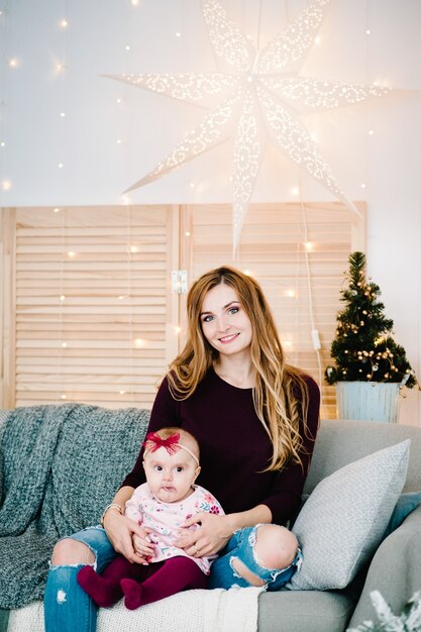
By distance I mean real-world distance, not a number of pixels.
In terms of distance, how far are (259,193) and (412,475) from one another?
1702 mm

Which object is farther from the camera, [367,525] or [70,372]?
[70,372]

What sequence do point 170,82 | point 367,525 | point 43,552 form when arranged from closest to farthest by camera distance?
point 367,525 < point 43,552 < point 170,82

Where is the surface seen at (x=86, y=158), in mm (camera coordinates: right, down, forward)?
(-590, -750, 3625)

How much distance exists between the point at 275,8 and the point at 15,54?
1.27 metres

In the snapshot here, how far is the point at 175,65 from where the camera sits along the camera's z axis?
11.7 feet

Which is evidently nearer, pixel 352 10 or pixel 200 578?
pixel 200 578

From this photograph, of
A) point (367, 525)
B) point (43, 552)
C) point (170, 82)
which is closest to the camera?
point (367, 525)

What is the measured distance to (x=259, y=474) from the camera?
2051 millimetres

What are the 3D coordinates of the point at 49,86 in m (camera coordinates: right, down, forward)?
(-0.77, -1.10, 3.67)

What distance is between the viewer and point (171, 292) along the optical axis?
138 inches

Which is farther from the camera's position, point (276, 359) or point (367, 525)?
point (276, 359)

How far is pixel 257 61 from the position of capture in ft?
11.0

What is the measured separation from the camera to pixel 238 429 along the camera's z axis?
212 cm

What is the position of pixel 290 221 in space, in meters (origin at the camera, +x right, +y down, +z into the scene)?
(0.36, -0.43, 3.44)

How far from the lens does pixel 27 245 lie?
3.62 m

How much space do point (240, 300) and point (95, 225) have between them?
5.10 ft

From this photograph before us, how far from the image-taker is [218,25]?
3.39 m

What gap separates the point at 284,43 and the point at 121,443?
188 centimetres

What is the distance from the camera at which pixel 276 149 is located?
347 cm

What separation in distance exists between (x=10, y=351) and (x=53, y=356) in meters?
0.20

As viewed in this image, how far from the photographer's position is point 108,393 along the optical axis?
3553 mm

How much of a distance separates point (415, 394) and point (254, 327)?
1.41 meters
